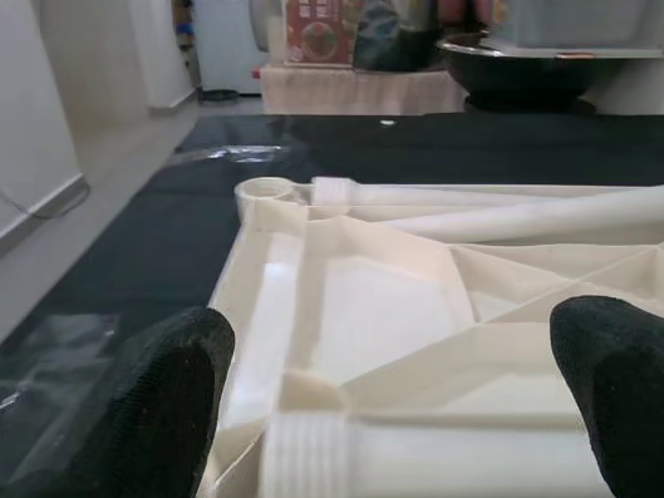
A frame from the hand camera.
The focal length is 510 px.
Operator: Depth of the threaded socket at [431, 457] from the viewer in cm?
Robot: 21.8 cm or so.
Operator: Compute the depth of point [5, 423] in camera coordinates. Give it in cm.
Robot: Close to 29.7 cm.
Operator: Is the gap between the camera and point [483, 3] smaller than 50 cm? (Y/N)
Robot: N
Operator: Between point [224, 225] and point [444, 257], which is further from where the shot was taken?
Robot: That's point [224, 225].
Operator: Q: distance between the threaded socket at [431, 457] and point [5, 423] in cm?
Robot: About 24.0 cm apart.
